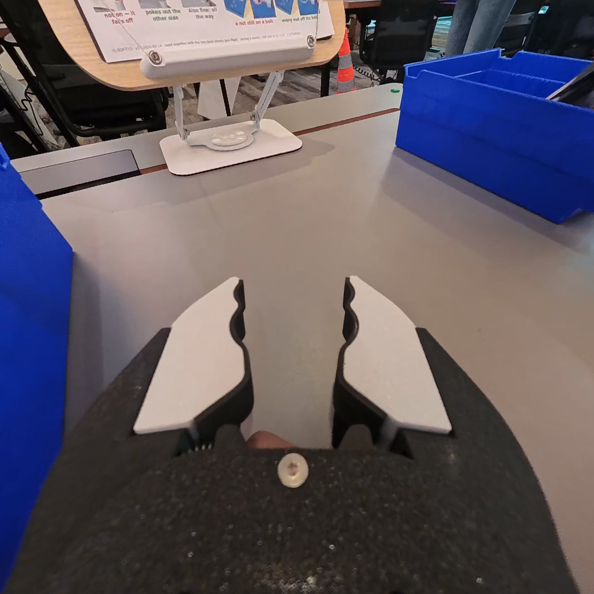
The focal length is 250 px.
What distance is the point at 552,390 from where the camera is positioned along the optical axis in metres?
0.173

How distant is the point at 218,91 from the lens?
186.1cm

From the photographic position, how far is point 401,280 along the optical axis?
0.239 meters

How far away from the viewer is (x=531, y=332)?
0.201 metres

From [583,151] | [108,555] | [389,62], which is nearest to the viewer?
[108,555]

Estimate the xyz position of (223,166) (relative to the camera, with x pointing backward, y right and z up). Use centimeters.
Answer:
(-38.6, -11.4, 20.2)

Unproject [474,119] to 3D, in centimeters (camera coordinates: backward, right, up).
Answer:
(-30.5, 21.7, 21.7)

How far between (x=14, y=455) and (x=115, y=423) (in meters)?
0.124

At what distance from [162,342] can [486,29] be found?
2.710 metres

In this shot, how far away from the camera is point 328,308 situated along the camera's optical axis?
0.221 m

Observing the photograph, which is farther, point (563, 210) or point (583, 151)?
point (563, 210)

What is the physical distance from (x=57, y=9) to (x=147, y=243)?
0.220m

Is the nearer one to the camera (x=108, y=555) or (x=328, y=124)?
(x=108, y=555)

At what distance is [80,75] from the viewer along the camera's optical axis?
120.5 cm

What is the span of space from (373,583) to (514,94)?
403mm

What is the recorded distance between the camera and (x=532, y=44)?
2667 mm

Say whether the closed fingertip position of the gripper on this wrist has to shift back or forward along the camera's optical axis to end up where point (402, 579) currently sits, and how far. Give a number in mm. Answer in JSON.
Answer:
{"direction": "back", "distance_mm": 106}

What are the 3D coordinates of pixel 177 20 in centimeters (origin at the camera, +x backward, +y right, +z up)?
(-26.8, -12.8, 29.6)

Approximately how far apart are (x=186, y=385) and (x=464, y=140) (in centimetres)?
42.6

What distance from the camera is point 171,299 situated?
0.759ft

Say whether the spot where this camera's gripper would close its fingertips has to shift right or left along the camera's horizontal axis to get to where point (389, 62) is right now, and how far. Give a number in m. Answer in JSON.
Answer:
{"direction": "right", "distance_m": 0.829}

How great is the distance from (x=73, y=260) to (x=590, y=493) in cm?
44.8

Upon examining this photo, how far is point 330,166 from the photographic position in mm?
385

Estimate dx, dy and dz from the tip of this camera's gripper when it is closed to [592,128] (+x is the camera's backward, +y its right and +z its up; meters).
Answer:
(-0.083, 0.270, 0.144)

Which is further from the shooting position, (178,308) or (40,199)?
(40,199)

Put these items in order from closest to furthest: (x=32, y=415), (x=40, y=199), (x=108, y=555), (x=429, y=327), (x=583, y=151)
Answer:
(x=108, y=555)
(x=32, y=415)
(x=429, y=327)
(x=583, y=151)
(x=40, y=199)

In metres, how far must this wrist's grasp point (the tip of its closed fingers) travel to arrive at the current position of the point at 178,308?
0.135
